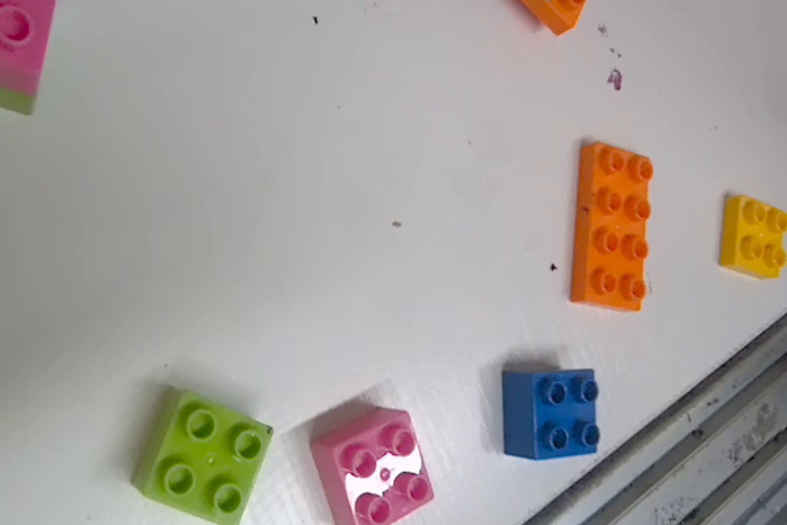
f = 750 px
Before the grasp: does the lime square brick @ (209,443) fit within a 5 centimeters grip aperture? Yep.
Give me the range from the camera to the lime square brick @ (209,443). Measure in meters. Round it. About 0.23 meters.
